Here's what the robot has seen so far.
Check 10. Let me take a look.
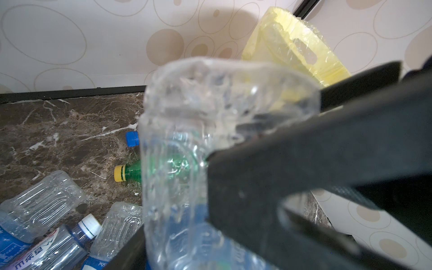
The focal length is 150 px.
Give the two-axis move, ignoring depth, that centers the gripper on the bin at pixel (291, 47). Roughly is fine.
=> 12 centimeters to the right, 10 centimeters up
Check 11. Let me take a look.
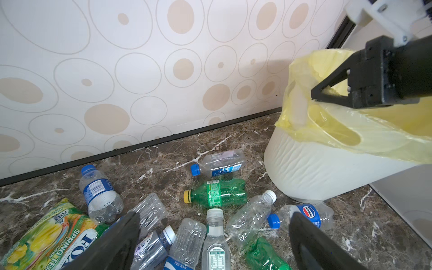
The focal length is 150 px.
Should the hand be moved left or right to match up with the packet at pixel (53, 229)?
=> left
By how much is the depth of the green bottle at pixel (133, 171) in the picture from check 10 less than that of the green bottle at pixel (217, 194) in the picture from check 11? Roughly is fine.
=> 7 centimeters
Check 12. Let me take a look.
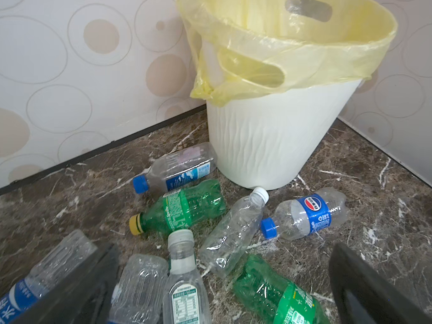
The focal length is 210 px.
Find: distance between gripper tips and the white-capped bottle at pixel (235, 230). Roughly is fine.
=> 26 centimeters
